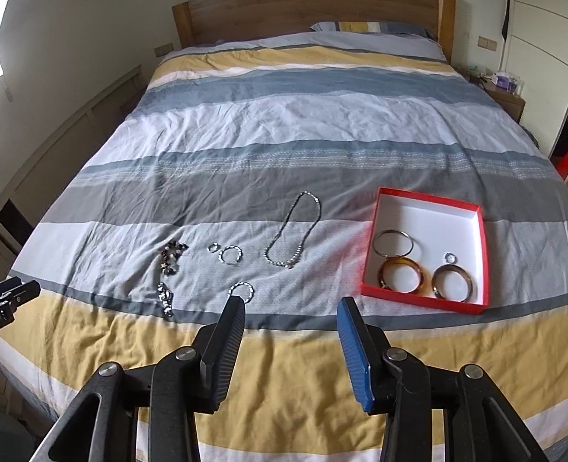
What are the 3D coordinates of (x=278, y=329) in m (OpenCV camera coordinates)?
(-0.008, 0.139, 0.361)

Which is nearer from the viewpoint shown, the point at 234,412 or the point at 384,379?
the point at 384,379

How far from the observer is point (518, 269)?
1.111 ft

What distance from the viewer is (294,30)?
1343mm

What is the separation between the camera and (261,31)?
4.494ft

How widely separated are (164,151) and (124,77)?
148.4cm

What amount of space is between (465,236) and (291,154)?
41.9 cm

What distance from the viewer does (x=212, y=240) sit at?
47.7cm

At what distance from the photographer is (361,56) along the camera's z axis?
1.08 metres

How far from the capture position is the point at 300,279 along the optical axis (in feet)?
1.33

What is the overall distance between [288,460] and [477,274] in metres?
0.40

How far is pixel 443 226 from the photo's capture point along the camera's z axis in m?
0.43

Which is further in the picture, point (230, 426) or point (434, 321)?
point (434, 321)

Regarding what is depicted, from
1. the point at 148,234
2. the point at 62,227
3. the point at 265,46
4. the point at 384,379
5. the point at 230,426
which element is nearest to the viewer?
the point at 384,379

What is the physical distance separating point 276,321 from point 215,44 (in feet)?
5.41

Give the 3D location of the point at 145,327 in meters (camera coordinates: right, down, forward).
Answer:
(-0.231, 0.159, 0.378)

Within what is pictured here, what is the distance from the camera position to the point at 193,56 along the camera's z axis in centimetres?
120.3

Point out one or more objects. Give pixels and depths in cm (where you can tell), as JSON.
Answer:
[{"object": "small ring", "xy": [450, 258]}, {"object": "thin metal bangle", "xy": [393, 243]}, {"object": "wooden headboard", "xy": [311, 9], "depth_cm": 121.7}, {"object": "hoop", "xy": [243, 291]}, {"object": "bedside table", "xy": [505, 100]}, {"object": "dark charm bracelet", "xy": [167, 270]}]
